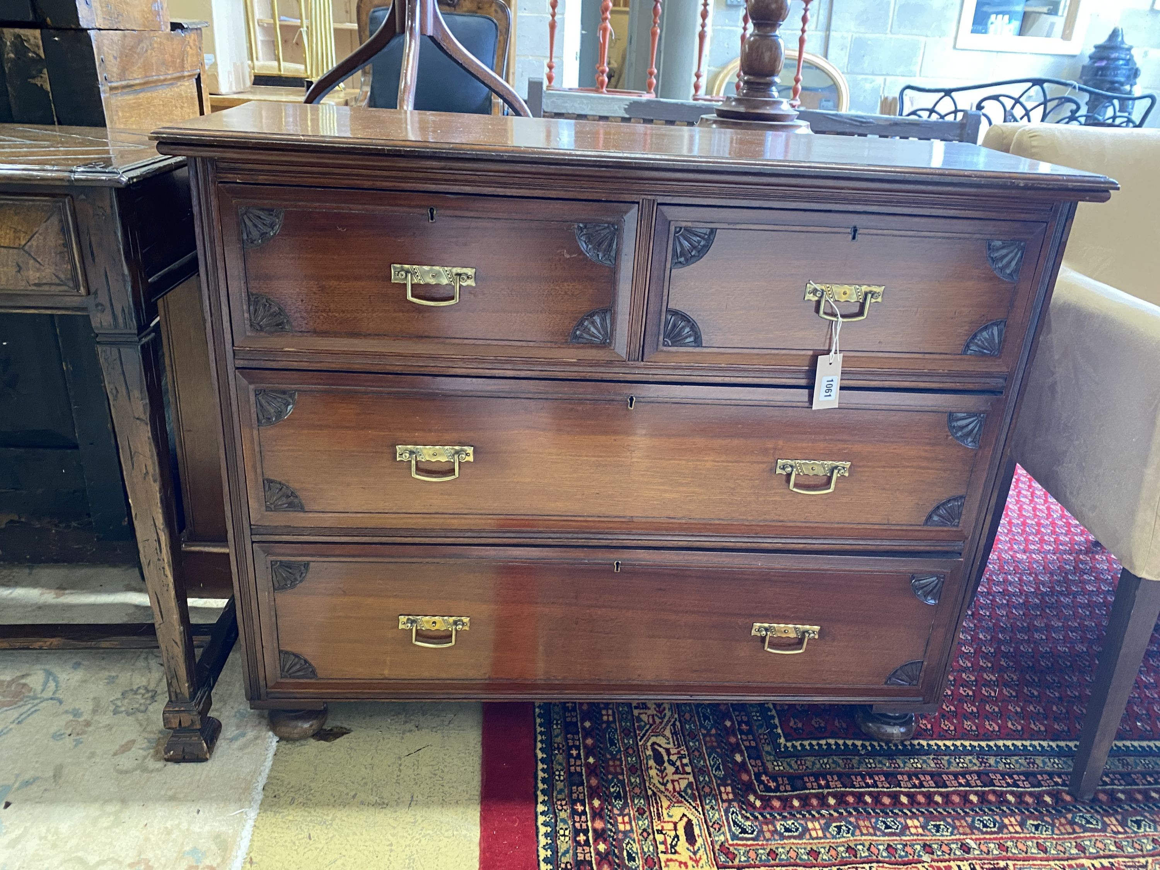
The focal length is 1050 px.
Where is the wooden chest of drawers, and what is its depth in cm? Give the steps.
Position in the image: (608, 403)
Edge pixels: (218, 389), (1012, 403)
Apparent span = √((1012 − 218)² + (403 − 389)²) = 794 px
Real span ≈ 97.3 cm
Depth = focal length × real span / apparent span = 1050 × 97.3 / 794 = 128.7 cm
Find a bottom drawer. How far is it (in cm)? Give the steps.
Position in the image: (603, 625)
Edge pixels: (267, 620), (951, 625)
Apparent span = √((951 − 267)² + (625 − 620)²) = 684 px
Real span ≈ 92.2 cm
Depth = focal length × real span / apparent span = 1050 × 92.2 / 684 = 141.5 cm
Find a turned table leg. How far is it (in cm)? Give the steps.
Position in the image: (157, 531)
Edge pixels: (125, 336), (195, 758)
Apparent span = √((195 − 125)² + (758 − 336)²) = 428 px
Real span ≈ 54.3 cm
Depth = focal length × real span / apparent span = 1050 × 54.3 / 428 = 133.2 cm
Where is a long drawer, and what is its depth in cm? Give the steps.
Position in the image: (610, 458)
Edge pixels: (245, 447), (987, 464)
Apparent span = √((987 − 245)² + (464 − 447)²) = 742 px
Real span ≈ 93.1 cm
Depth = focal length × real span / apparent span = 1050 × 93.1 / 742 = 131.7 cm
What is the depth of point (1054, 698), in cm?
165.2
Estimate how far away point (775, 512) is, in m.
1.355
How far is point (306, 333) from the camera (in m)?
1.225
